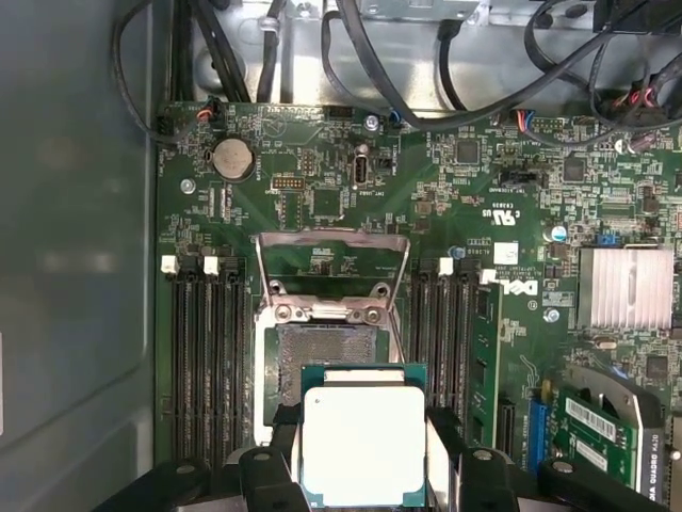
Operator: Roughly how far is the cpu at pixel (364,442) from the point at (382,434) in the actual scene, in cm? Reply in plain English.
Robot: The actual distance between the cpu at pixel (364,442) and the point at (382,434) is close to 0.6 centimeters.
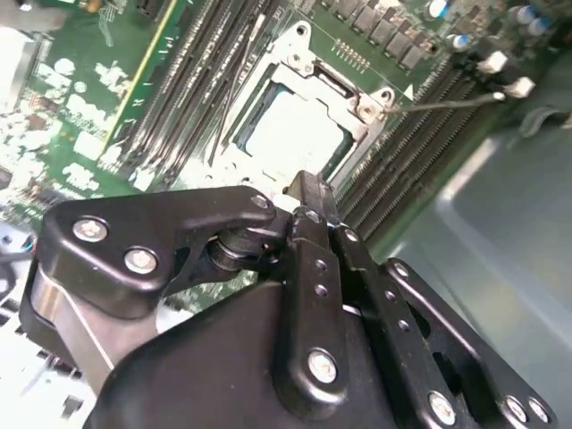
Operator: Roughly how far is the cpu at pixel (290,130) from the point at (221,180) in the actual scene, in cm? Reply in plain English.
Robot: The actual distance between the cpu at pixel (290,130) and the point at (221,180) is close to 5.2 centimeters.
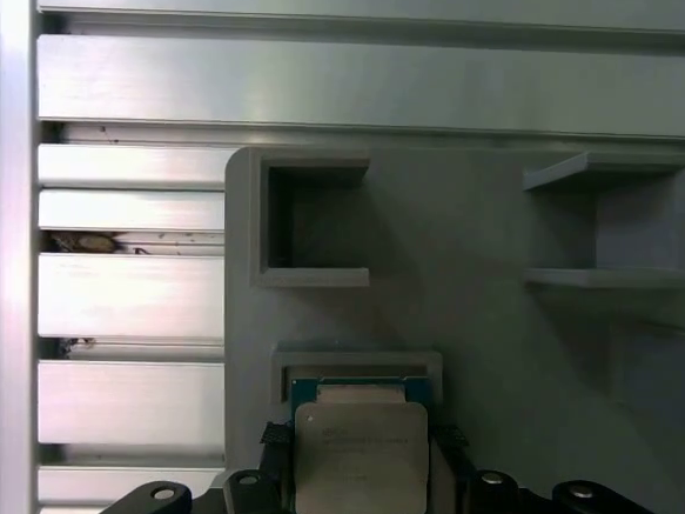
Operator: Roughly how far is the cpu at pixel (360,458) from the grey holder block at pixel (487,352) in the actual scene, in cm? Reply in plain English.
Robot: The actual distance between the cpu at pixel (360,458) and the grey holder block at pixel (487,352) is close to 6.2 centimeters.
